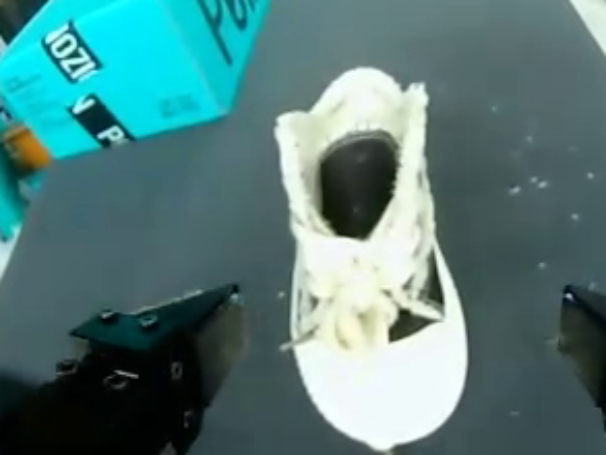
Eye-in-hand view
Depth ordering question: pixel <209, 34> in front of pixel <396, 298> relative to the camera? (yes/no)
no
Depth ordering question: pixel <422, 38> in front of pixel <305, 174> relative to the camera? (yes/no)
no
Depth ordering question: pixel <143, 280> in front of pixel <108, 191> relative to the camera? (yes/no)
yes
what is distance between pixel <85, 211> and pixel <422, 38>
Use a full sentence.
Between pixel <85, 211> and pixel <422, 38>, the distance is 41.0 cm.
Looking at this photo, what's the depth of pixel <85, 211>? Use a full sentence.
Looking through the camera, pixel <85, 211> is about 44.4 cm away.
